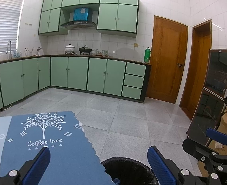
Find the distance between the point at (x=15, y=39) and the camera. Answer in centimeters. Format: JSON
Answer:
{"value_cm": 174.2}
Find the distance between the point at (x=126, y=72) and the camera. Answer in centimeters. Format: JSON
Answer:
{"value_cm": 226.1}
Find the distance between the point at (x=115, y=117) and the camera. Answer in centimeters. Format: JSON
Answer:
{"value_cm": 165.8}
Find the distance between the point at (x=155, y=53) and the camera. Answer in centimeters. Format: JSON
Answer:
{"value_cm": 256.4}
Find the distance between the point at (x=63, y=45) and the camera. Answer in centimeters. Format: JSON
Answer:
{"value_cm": 280.2}
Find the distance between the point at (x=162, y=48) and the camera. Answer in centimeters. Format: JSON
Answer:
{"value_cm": 251.0}
